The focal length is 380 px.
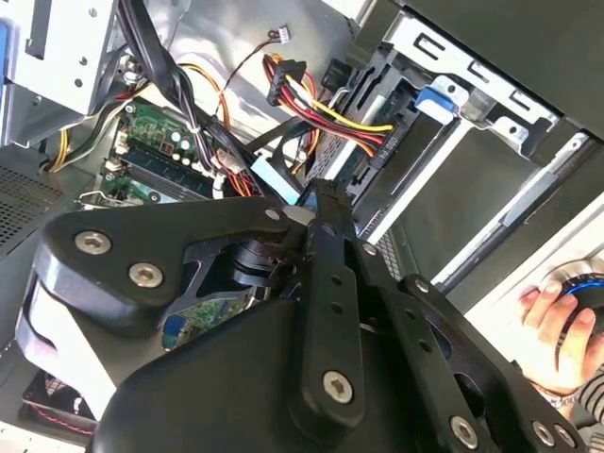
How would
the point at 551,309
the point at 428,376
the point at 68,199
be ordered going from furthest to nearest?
the point at 551,309, the point at 68,199, the point at 428,376

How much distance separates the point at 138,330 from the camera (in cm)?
6.8

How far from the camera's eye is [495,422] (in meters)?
0.085

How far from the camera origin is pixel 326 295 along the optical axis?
8.4cm

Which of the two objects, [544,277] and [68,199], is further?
[544,277]

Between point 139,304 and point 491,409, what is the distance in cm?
8.3

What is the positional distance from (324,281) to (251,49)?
26.4 centimetres

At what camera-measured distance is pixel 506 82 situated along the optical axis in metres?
0.146

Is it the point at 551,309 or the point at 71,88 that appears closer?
the point at 71,88

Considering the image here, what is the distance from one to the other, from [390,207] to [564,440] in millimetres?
131

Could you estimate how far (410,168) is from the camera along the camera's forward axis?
18.6 cm

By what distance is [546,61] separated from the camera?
0.138 meters

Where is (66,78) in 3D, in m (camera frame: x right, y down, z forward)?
(-0.100, -0.063, 0.159)

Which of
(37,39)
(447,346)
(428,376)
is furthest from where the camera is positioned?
(37,39)

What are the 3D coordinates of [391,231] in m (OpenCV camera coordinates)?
(0.076, 0.006, 0.314)

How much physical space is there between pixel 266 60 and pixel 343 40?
123 mm

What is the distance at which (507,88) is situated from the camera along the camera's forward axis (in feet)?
0.485

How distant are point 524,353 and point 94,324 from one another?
1.634 ft

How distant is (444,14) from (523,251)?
0.387 feet

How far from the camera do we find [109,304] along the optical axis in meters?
0.065

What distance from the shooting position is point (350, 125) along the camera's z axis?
0.581ft

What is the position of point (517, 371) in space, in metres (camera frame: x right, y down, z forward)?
(0.055, 0.037, 0.094)

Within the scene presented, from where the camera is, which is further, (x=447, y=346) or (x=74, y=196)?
(x=74, y=196)
